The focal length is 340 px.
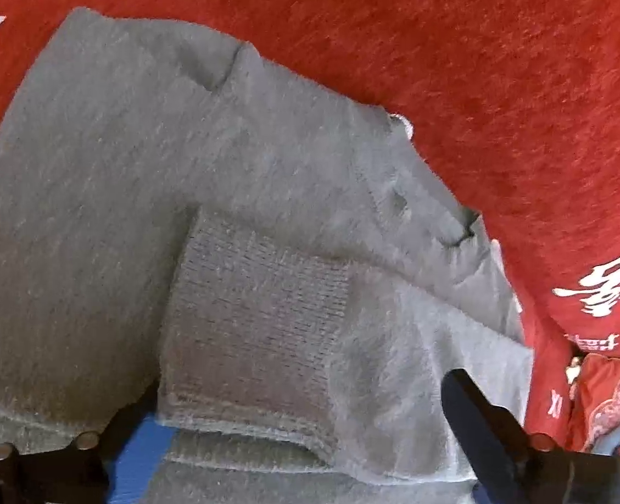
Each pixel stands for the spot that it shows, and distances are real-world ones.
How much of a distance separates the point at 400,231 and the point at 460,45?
12.6cm

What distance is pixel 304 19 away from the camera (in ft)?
0.580

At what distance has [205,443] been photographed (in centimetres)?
10.8

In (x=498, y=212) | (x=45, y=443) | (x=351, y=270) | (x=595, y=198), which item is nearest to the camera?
(x=45, y=443)

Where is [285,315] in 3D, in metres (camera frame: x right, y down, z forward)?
(-0.010, 0.026, 0.139)

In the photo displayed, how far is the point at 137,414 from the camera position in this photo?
0.077 m

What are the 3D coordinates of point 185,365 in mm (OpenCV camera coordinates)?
(-44, 39, 108)

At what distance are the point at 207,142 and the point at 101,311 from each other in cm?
8.1

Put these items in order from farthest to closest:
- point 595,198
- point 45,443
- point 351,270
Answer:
point 595,198, point 351,270, point 45,443

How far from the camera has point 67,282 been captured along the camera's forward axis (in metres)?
0.094

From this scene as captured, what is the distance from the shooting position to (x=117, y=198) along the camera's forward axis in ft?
0.358

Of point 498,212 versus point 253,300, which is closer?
point 253,300

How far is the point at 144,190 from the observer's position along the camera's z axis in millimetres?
116

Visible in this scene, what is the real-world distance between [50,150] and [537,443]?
0.597ft

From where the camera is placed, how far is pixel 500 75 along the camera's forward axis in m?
0.164

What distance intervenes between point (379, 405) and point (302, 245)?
0.306 feet

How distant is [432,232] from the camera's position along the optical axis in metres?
0.239

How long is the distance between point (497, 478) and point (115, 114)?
17.6 cm

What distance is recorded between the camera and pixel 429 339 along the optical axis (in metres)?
0.197

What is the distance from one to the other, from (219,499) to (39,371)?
90 millimetres

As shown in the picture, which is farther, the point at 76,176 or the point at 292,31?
the point at 292,31

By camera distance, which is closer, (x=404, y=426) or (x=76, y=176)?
(x=76, y=176)

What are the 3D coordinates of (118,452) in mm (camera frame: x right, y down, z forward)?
(-46, 47, 60)
